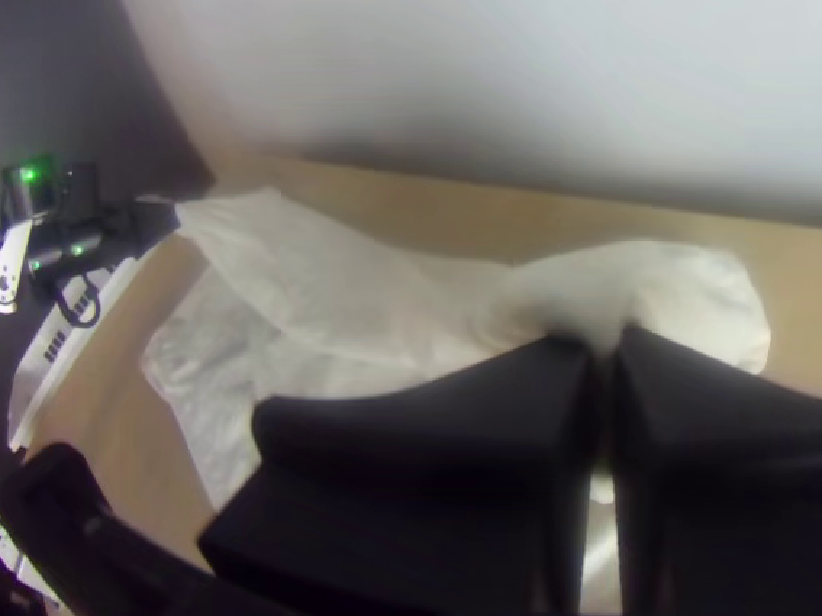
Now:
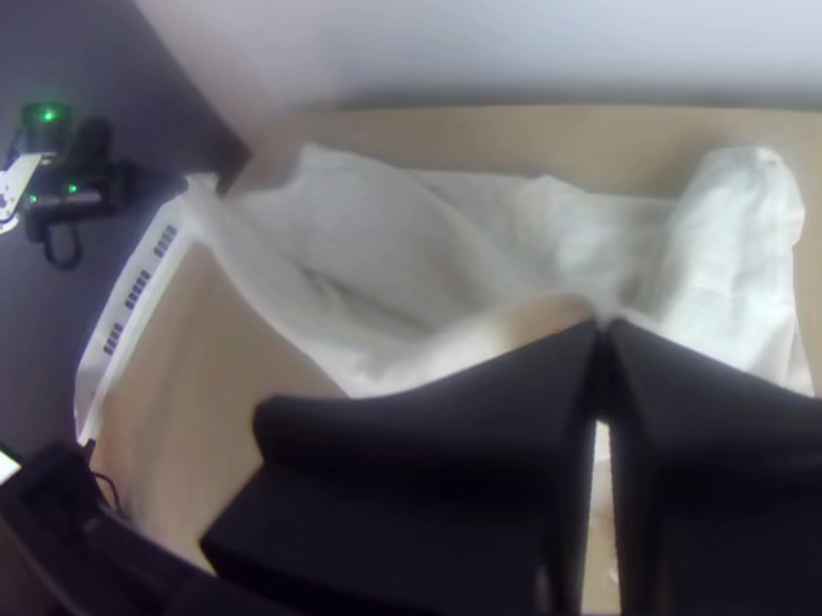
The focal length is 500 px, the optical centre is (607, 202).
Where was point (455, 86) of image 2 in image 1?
[424, 151]
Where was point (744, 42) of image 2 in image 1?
[724, 142]
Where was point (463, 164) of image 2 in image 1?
[418, 241]
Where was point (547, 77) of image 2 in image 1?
[517, 155]
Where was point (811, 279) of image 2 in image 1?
hidden
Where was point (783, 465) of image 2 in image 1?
on the gripper
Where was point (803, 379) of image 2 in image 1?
hidden
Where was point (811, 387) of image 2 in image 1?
hidden
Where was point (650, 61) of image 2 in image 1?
[624, 152]
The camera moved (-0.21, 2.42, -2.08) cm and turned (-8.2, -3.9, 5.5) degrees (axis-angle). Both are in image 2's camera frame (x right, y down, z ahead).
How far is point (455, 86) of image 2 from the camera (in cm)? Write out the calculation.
In image 1: (424, 151)
Lens distortion: too large to triangulate
Depth by eye ≈ 68.6 cm
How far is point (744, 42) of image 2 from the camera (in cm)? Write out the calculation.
In image 1: (724, 142)
Lens distortion: too large to triangulate
Depth by eye ≈ 47.2 cm
